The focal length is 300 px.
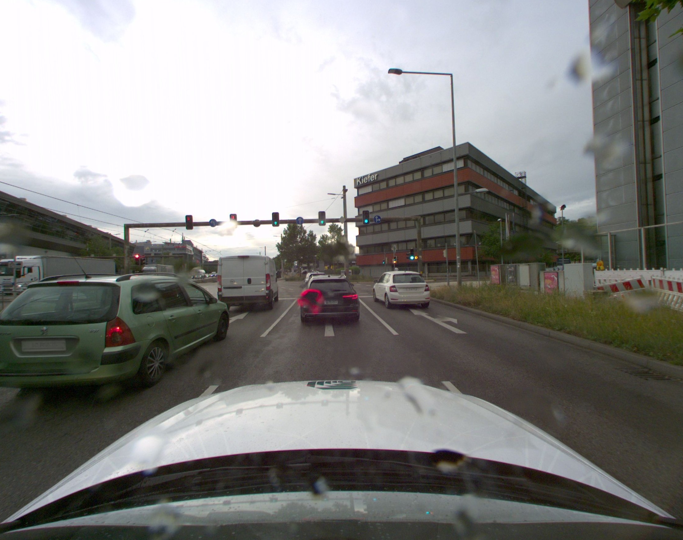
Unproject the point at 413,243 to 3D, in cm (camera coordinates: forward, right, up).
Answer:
(5352, 1242, 469)

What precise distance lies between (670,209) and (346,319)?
20.5 metres

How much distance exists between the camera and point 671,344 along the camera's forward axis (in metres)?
5.07

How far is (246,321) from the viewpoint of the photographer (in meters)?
9.16

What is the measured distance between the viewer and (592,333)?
6164 millimetres

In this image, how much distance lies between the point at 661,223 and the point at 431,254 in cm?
3476

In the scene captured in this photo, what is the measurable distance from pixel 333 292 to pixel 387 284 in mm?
4164

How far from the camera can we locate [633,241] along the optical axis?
19.2m

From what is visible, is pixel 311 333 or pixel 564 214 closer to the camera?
pixel 311 333

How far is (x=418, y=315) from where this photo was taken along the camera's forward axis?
11.2m

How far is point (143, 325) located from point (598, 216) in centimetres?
2691

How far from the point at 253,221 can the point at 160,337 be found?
19041 millimetres

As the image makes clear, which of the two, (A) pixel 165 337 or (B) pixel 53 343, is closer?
(B) pixel 53 343

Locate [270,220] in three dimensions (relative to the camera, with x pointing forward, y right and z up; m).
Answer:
(21.99, -5.35, 3.62)

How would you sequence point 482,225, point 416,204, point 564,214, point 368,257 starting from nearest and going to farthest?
1. point 564,214
2. point 482,225
3. point 416,204
4. point 368,257

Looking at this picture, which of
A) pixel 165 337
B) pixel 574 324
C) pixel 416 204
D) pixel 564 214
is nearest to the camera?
pixel 165 337

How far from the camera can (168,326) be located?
431 centimetres

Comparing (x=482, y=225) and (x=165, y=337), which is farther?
(x=482, y=225)

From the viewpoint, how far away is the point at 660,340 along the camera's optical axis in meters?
5.20

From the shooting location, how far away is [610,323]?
633cm

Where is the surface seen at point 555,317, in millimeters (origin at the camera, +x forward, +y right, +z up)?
(7469, 5112, -1124)

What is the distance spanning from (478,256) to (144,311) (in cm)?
4929

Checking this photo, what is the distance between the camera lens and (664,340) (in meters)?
5.20
